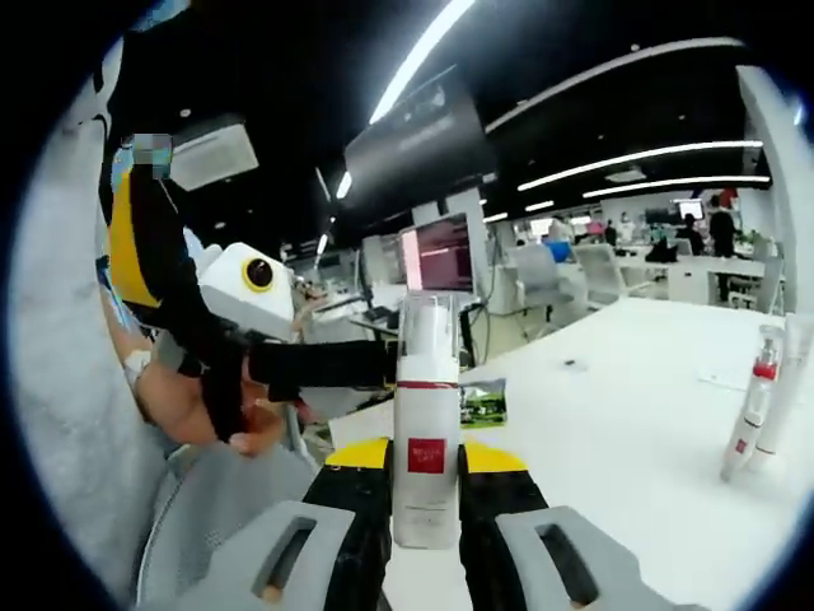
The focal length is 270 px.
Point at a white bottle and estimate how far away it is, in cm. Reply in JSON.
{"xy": [427, 400], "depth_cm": 10.5}
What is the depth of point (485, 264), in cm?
380.2
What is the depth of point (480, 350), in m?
2.614
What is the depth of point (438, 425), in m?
0.102
